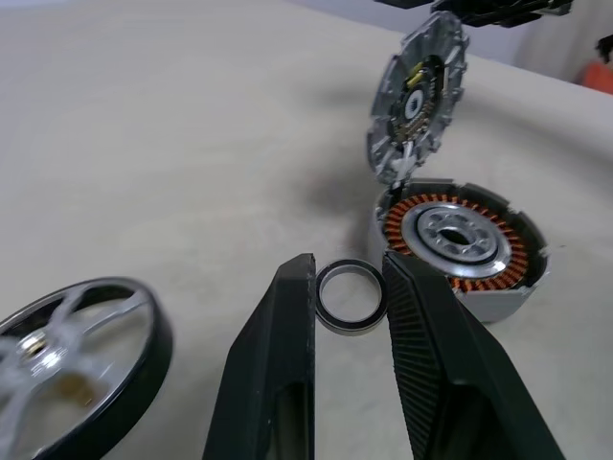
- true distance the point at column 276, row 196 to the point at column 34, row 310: 14.6 cm
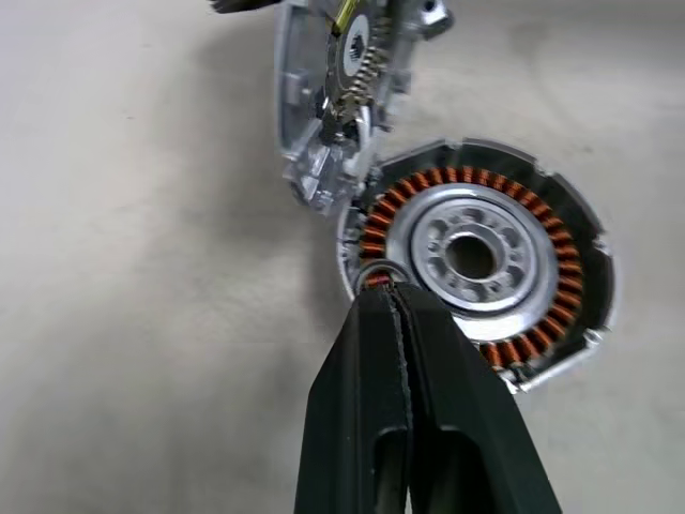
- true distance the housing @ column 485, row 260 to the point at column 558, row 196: 4.3 cm
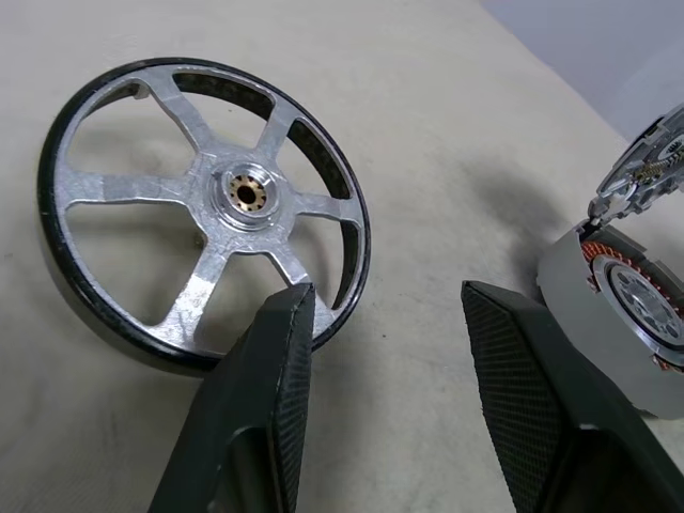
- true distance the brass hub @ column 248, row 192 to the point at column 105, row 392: 5.6 cm
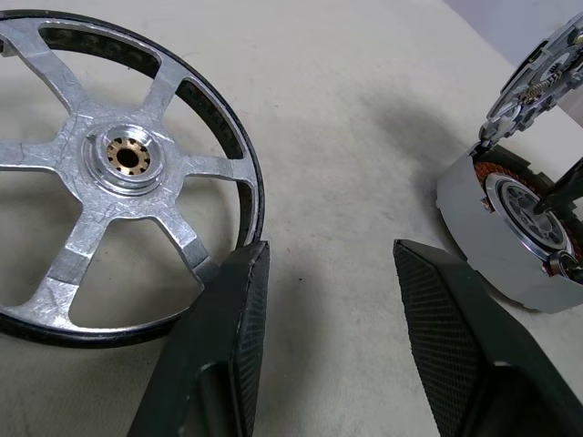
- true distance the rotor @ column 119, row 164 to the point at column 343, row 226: 9.2 cm
